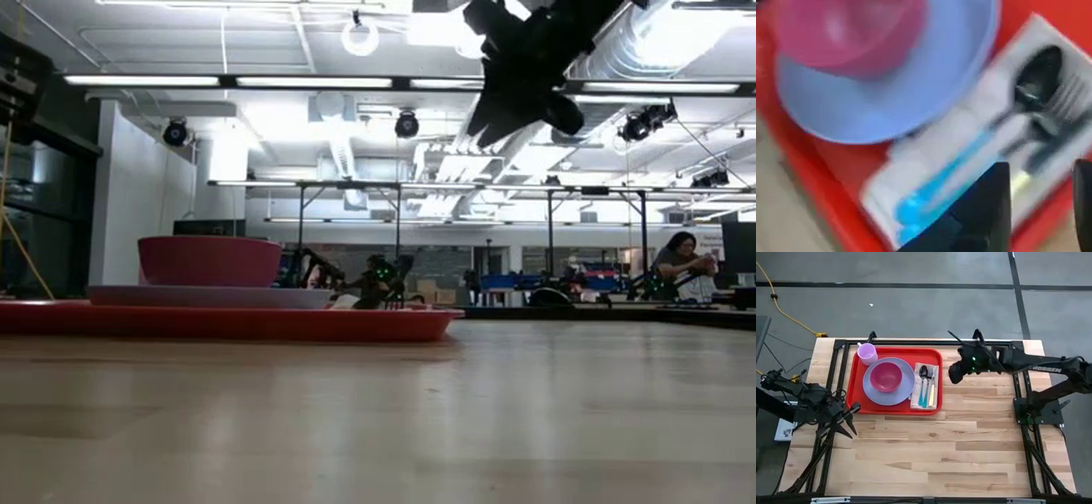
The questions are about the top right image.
Prompt: depth check: the surface at column 851, row 174 vs the surface at column 1076, row 84, which is farther
Tell me briefly.
Response: The surface at column 851, row 174 is further.

Prompt: farther from camera: the surface at column 769, row 182 or the spoon at column 1038, row 75? Tell me briefly.
Response: The surface at column 769, row 182, I'd say.

Prompt: Does the camera see the surface at column 802, row 11 at a greater distance than the surface at column 758, row 92?
Response: no

